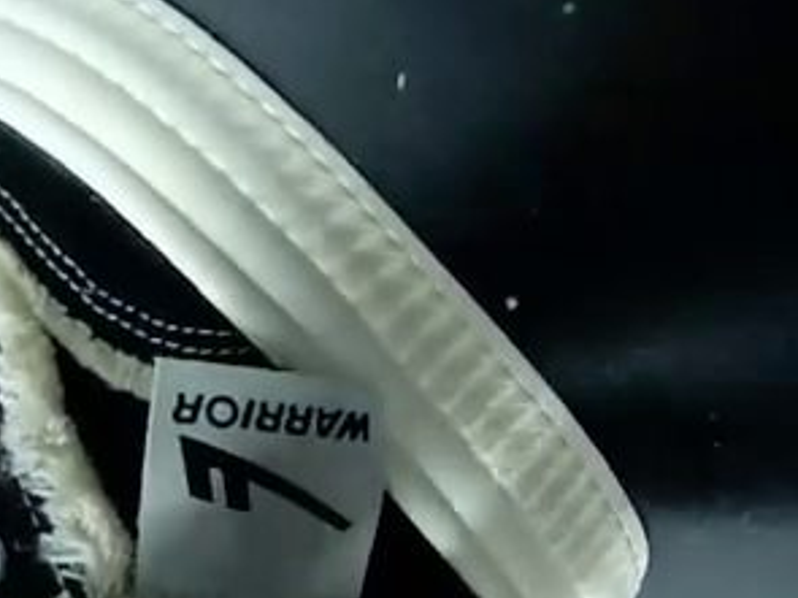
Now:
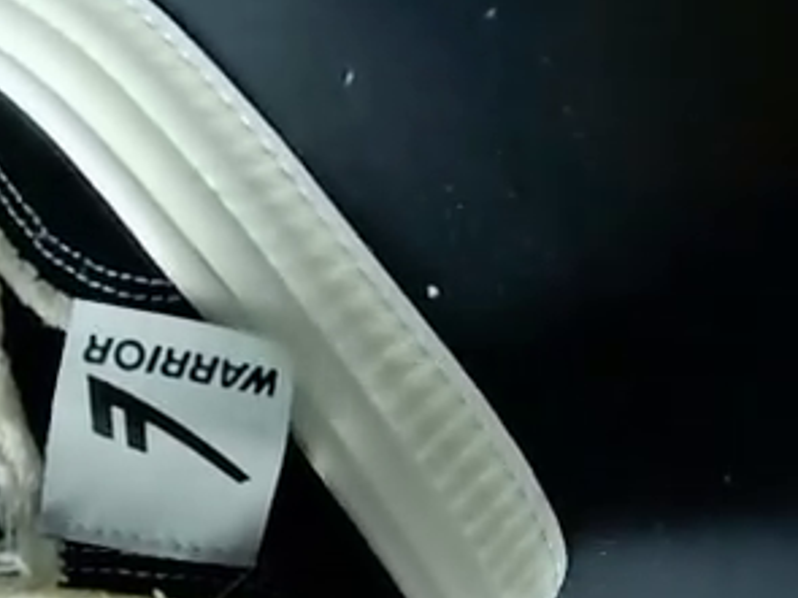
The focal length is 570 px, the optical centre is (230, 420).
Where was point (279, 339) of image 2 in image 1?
[360, 381]
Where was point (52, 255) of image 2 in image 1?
[105, 311]
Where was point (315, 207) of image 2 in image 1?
[382, 225]
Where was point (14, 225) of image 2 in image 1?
[57, 280]
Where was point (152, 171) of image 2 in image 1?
[199, 205]
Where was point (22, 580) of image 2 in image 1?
out of view
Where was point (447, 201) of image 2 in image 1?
[529, 217]
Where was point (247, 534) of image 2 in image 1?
[350, 581]
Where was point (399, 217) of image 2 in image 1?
[474, 231]
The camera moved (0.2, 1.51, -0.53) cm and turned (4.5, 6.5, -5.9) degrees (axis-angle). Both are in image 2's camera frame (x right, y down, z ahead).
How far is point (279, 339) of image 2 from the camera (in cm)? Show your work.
Same point in image 1: (360, 381)
Lens distortion: small
Corrected for the turn = (360, 381) rotated by (-4.5, -6.5, 5.9) degrees = (294, 436)
Shift in y = 436 - 339 = 97 px
Pixels from centre = 436 - 420 = 16 px
Depth = (focal length * move down - pixels from centre * move ahead) / shift = (570 * 1.51 - 16 * (-0.53)) / 97 = (860.7 - (-8.48)) / 97 = 869.18 / 97 = 9.0 cm
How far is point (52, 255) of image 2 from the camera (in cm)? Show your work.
Same point in image 1: (105, 311)
Lens distortion: too large to triangulate
Depth by eye: about 9.1 cm
